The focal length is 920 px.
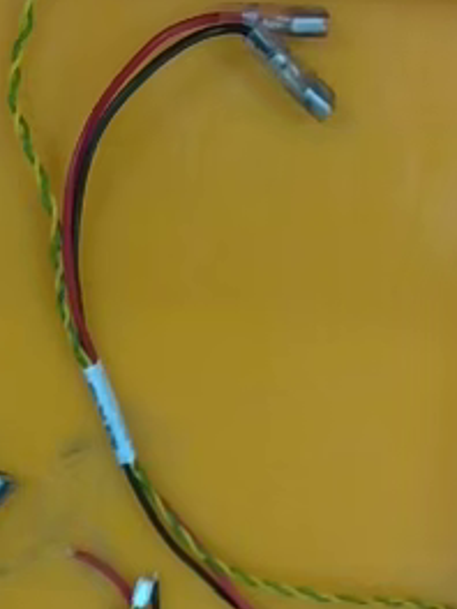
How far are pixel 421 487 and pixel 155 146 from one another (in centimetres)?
9.8

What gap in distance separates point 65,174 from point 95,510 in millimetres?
75

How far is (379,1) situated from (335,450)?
0.10m

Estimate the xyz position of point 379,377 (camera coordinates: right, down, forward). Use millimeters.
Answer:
(34, 17, 207)

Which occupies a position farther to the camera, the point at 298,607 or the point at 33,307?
the point at 298,607

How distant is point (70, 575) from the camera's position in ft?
0.68

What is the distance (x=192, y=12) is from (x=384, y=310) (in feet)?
0.24

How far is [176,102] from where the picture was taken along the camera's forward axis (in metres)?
0.19

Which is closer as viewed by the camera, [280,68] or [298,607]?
[280,68]

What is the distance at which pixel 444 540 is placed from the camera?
21.6 cm

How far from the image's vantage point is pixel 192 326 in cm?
20.0

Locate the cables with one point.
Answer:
(109, 411)

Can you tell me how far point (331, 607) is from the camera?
21.7 centimetres

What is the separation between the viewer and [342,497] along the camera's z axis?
0.693 ft

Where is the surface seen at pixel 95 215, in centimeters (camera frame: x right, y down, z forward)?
(-2.8, -1.8, 19.4)

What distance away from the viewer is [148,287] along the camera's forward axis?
198 mm

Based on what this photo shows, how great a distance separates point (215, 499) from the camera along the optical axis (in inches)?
8.20
